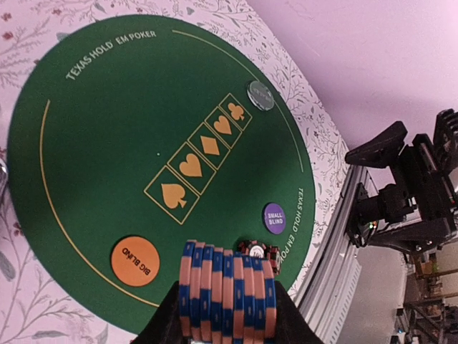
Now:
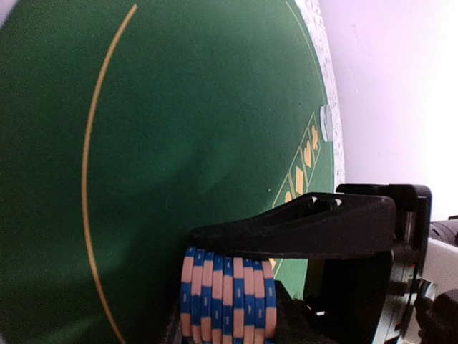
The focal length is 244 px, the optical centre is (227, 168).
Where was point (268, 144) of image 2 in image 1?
[152, 128]
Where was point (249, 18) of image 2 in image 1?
[122, 66]
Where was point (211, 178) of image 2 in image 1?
[100, 152]
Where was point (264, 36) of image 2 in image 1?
[140, 69]
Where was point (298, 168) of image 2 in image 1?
[204, 137]
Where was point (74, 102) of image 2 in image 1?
[35, 138]
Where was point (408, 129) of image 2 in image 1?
[381, 66]
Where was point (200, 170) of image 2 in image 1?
[92, 150]
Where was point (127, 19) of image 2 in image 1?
[47, 106]
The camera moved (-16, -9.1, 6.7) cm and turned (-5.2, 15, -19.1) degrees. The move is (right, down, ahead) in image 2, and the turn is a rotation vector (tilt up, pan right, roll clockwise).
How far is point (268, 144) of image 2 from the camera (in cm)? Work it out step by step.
In image 1: (152, 128)
Lens distortion: small
With the camera's turn undone = (152, 128) rotated by (5.2, -15, 19.1) degrees = (97, 61)
Shift in x = 97 - 268 = -171 px
Pixels from centre = 97 - 227 = -130 px
Depth = (focal length * move right - pixels from centre * move ahead) / shift = (244 * (-16) - (-130) * 6.7) / (-171) = (-3904 - (-871)) / (-171) = -3033 / (-171) = 17.7 cm
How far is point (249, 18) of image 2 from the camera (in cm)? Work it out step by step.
In image 1: (122, 66)
Lens distortion: too large to triangulate
Depth by eye ≈ 15.5 cm
